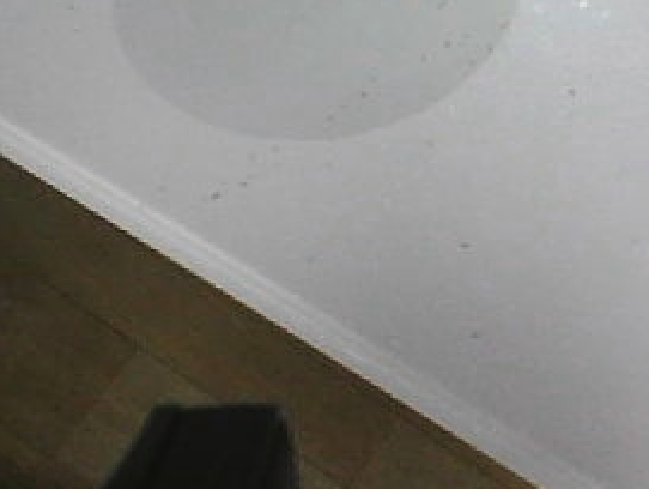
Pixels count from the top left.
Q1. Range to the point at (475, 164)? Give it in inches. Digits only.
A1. 14.8

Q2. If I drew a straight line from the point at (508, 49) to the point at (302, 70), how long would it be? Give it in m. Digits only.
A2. 0.069

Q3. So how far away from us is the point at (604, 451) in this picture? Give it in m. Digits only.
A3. 0.340

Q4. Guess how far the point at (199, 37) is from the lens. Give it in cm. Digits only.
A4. 40.2

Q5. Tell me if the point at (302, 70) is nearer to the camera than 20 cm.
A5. No

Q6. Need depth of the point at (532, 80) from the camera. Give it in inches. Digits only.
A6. 15.1

